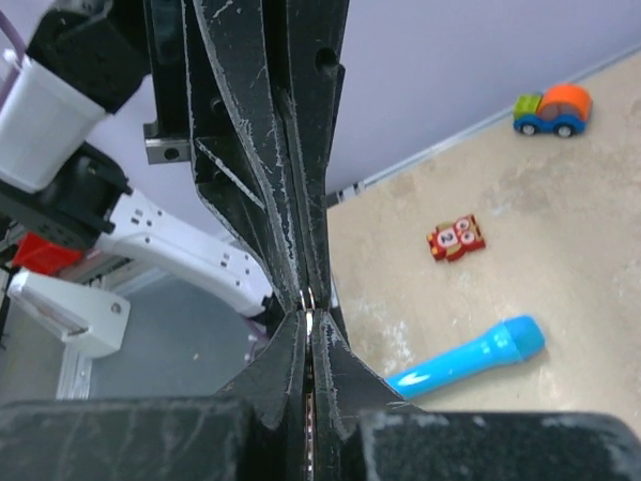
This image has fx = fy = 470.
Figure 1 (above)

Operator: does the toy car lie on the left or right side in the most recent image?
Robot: right
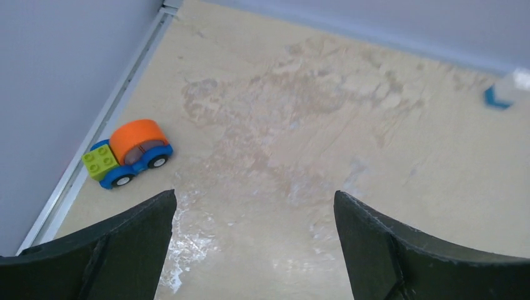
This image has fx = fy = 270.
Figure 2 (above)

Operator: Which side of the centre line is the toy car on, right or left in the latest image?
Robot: left
